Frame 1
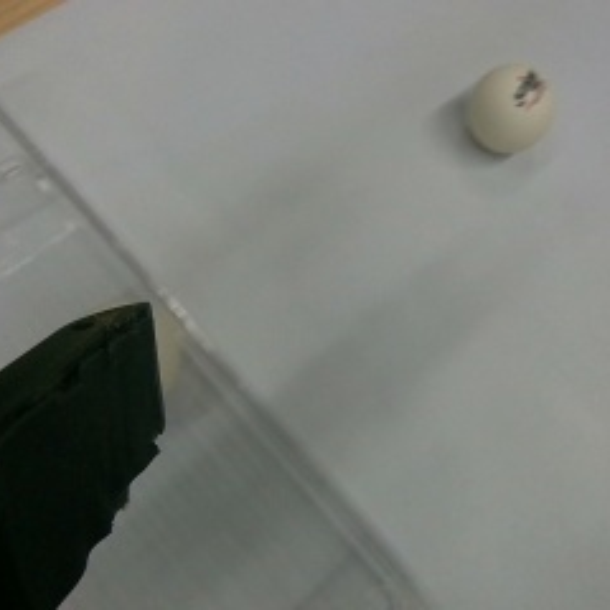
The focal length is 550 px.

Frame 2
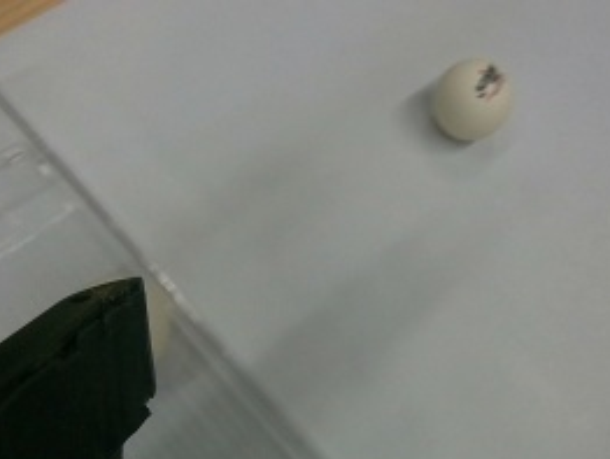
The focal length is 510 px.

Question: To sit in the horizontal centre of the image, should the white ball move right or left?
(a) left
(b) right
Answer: a

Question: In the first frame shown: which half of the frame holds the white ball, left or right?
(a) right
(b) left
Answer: a

